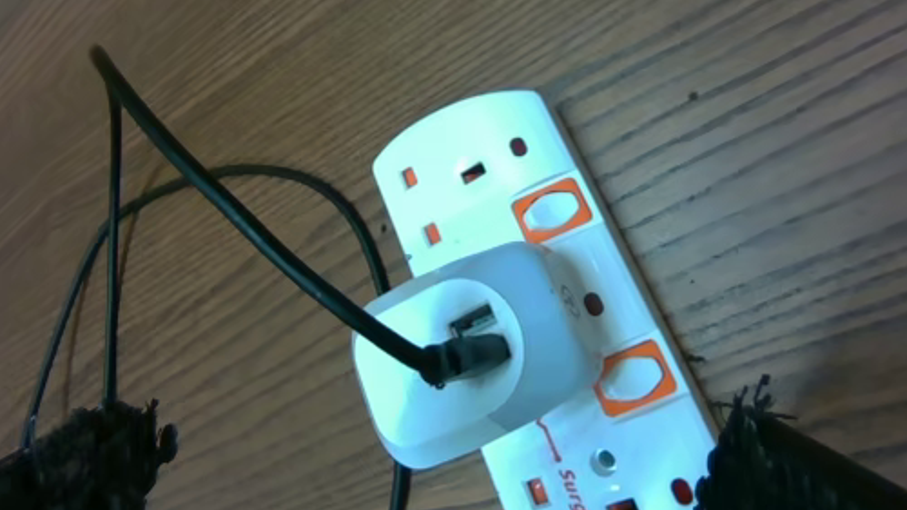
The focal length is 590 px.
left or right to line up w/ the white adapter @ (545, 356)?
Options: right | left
right
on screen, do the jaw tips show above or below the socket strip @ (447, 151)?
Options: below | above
below
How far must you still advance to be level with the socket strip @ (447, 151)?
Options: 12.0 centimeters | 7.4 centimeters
12.0 centimeters
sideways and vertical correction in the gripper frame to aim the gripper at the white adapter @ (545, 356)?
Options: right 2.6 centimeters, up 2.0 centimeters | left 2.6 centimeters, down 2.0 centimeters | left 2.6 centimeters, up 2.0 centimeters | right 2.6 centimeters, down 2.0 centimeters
right 2.6 centimeters, down 2.0 centimeters
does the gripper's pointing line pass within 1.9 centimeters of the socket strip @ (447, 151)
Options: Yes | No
Yes
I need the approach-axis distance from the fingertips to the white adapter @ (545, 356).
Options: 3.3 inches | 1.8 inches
1.8 inches
